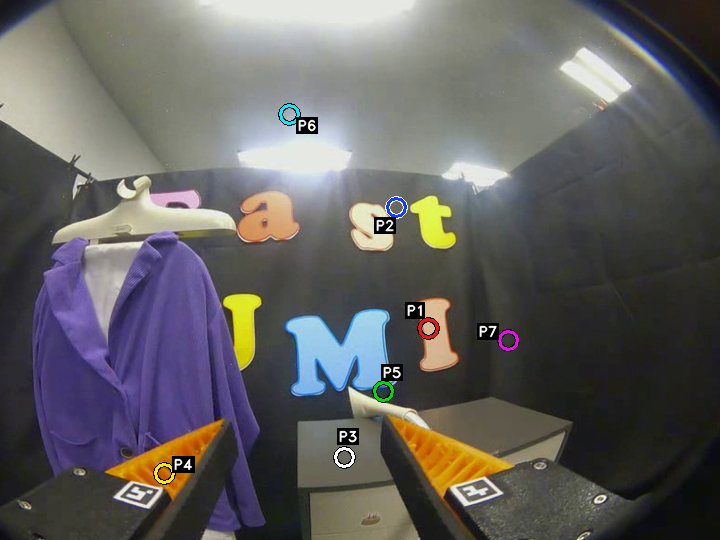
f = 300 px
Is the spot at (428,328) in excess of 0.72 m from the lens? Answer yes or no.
Yes
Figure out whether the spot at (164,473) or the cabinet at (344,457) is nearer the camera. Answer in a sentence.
It looks like the spot at (164,473) is nearer.
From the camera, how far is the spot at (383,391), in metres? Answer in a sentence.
Its depth is about 0.931 m.
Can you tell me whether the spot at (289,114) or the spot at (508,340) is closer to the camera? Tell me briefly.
The spot at (508,340), it seems.
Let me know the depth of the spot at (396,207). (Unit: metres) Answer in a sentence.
It's about 1.190 m away.
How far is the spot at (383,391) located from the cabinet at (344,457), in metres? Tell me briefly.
Around 0.548 m.
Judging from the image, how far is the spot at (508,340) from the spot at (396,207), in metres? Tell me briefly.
About 0.726 m apart.
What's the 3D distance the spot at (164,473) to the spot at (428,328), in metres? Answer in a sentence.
They're about 1.043 m apart.
